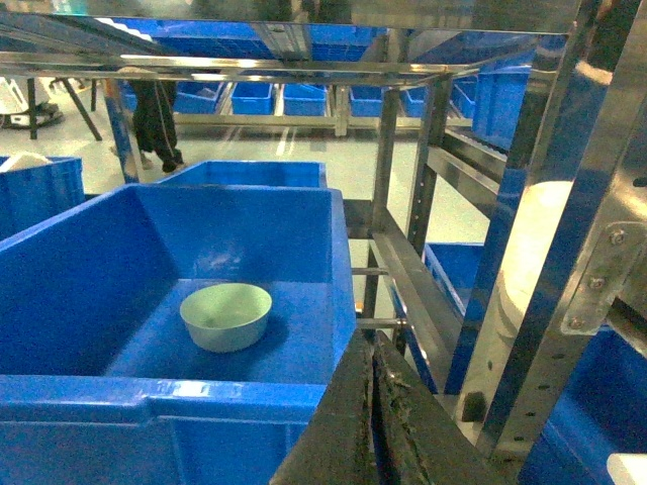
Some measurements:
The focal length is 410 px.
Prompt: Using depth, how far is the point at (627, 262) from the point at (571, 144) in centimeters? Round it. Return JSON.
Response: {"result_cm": 15}

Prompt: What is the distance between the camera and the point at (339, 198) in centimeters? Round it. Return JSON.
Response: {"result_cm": 64}

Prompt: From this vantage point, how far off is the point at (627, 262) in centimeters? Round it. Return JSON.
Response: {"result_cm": 37}

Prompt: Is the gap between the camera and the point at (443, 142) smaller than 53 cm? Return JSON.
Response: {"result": false}

